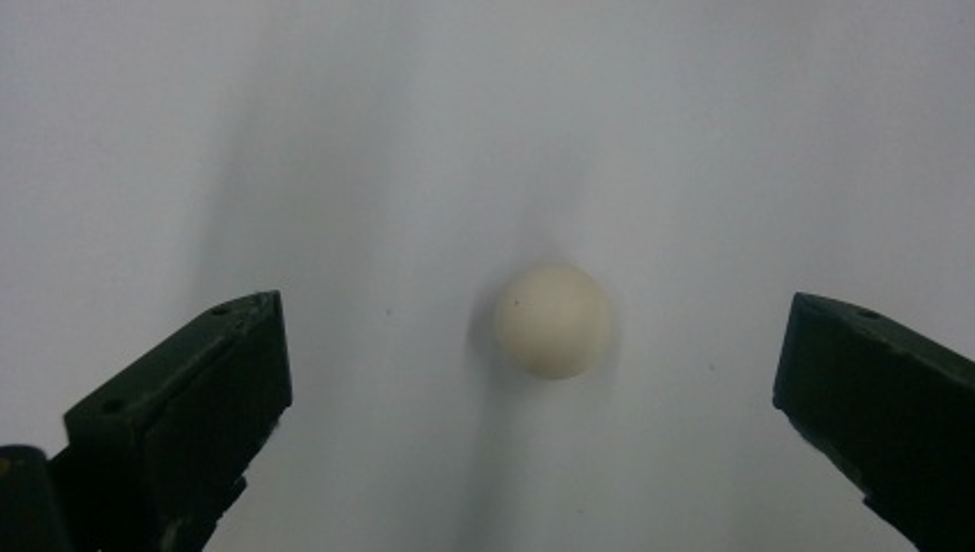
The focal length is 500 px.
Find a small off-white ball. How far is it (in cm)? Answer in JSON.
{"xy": [553, 313], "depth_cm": 15.7}
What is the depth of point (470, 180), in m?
0.202
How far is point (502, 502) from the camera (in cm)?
18.8
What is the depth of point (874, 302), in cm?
18.8
